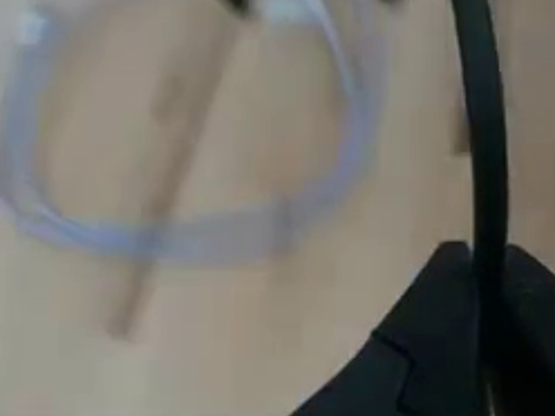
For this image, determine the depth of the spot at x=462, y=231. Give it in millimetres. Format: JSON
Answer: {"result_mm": 280}
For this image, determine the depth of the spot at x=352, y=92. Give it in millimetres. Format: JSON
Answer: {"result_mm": 322}
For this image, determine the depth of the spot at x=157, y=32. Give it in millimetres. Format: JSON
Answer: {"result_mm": 369}
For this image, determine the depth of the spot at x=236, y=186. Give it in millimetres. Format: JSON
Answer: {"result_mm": 321}
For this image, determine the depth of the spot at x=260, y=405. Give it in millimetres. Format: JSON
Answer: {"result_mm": 281}
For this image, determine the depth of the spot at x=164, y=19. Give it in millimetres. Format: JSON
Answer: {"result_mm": 373}
